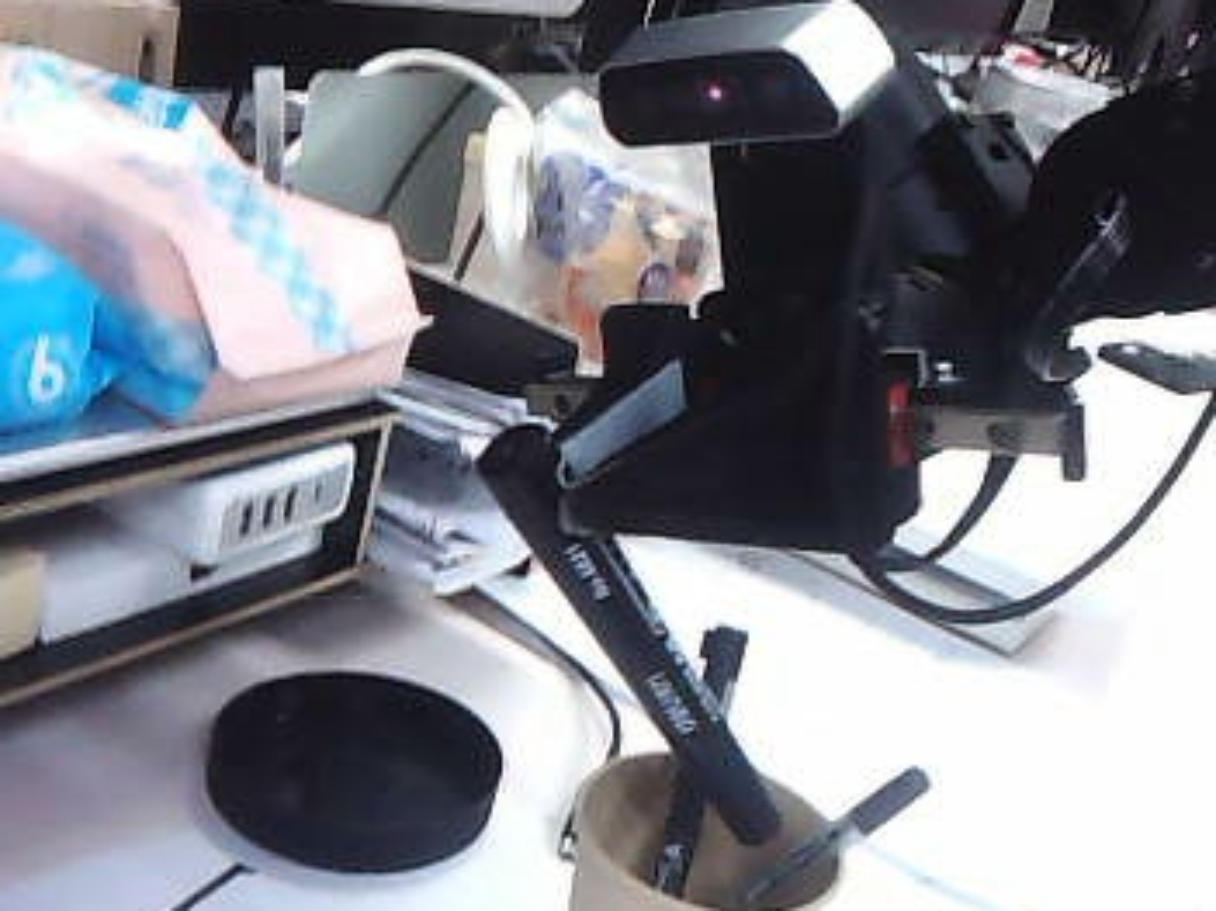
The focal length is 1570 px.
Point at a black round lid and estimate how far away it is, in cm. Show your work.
Location: (348, 770)
Opposite edges: (209, 772), (500, 772)
Size in pixels = 500 - 209 = 291 px
True size ≈ 9.9 cm
Depth = focal length * true size / size in pixels = 1570 * 9.9 / 291 = 53.4 cm
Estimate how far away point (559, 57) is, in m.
1.02
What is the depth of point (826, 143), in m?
0.38
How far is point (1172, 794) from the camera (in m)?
0.71
